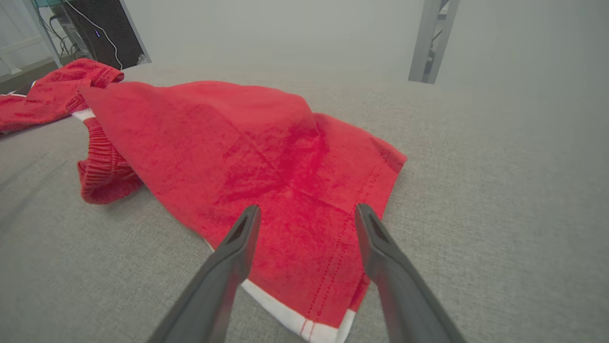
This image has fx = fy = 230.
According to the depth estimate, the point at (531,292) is 4.8 in from the camera.
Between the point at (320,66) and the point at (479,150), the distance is 22.5 in.
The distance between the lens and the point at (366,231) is 3.5 in.
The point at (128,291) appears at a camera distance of 5.9 in.
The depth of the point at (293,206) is 6.2 in.
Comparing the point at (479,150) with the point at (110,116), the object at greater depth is the point at (479,150).
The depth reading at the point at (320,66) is 26.4 in.
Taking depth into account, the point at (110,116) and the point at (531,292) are 11.6 in apart.
